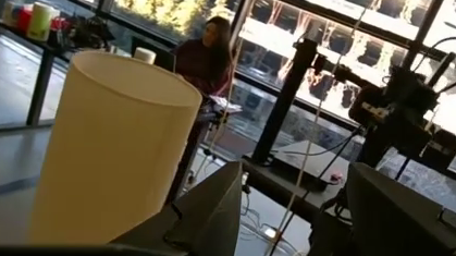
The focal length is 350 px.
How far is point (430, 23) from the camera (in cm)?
289.7
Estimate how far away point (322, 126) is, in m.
3.298
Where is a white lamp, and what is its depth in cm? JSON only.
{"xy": [128, 107], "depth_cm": 36.4}
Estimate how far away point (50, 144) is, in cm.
41.0
